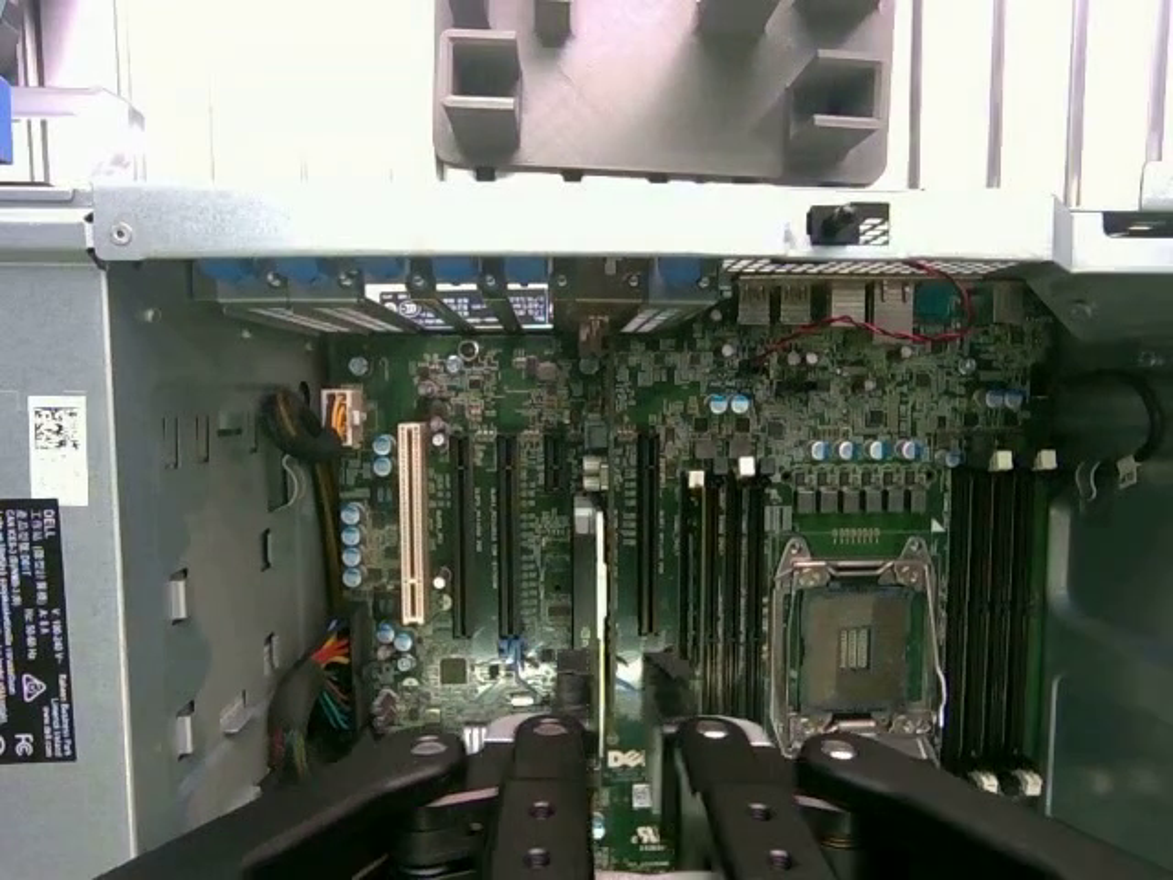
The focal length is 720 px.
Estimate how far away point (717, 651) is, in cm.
32.6
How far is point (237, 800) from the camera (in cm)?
23.1
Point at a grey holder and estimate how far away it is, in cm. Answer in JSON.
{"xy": [660, 92], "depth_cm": 32.5}
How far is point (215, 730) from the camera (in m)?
0.219
